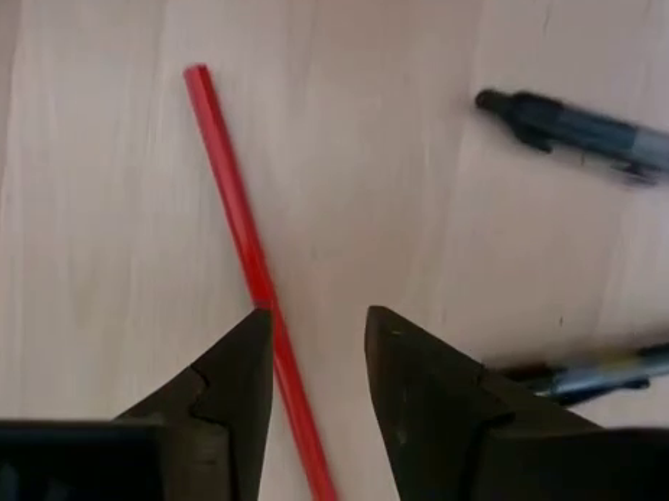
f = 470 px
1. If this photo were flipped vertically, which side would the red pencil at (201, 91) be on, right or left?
left
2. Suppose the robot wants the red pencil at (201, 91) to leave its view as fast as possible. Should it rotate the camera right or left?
right
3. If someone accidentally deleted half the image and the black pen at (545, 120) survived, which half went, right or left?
left
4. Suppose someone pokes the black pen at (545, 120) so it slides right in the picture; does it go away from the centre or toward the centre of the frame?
away from the centre
